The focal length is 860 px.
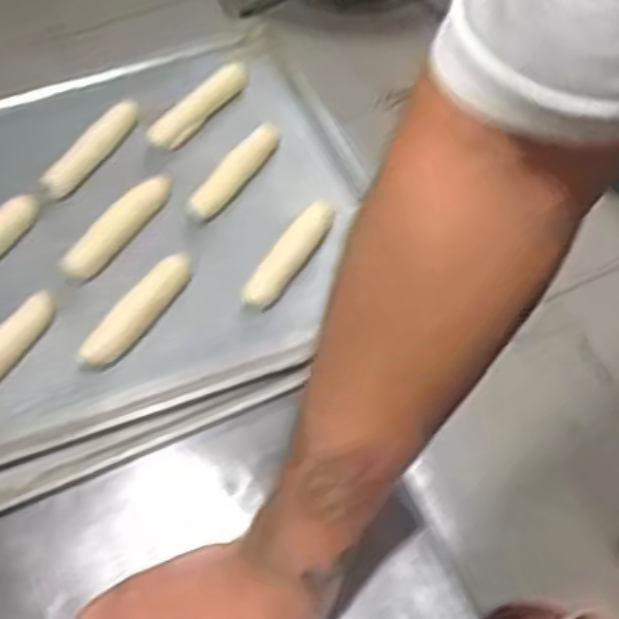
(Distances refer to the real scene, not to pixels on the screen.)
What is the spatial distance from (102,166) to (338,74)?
128.9 cm

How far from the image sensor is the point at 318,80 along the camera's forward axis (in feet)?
5.93

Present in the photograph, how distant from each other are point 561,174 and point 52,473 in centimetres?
34.0

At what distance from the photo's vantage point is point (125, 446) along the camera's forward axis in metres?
0.52

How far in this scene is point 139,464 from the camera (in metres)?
0.52

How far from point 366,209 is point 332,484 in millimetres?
127

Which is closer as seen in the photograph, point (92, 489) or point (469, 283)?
point (469, 283)

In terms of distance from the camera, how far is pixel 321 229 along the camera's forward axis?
593 mm

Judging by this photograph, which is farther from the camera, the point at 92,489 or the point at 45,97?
the point at 45,97

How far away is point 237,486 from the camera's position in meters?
0.52

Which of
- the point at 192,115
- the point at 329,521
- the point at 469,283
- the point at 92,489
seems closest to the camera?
the point at 469,283

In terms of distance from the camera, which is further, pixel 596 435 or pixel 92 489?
pixel 596 435

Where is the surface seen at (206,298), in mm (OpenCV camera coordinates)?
(-69, -7, 574)

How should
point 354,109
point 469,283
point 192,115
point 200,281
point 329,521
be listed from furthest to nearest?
point 354,109 → point 192,115 → point 200,281 → point 329,521 → point 469,283

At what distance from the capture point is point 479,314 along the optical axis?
348mm

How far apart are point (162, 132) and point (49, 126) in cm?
10.1

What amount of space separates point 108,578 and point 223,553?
0.269ft

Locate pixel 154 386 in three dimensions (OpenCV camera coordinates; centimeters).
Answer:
(-9.6, 4.8, 53.6)

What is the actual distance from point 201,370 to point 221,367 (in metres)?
0.01

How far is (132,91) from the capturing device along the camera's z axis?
71.1 cm

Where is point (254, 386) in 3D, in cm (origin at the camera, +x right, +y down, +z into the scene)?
(-3.5, 4.8, 54.0)

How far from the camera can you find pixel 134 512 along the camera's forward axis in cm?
50.7

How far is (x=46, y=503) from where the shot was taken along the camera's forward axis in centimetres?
50.3
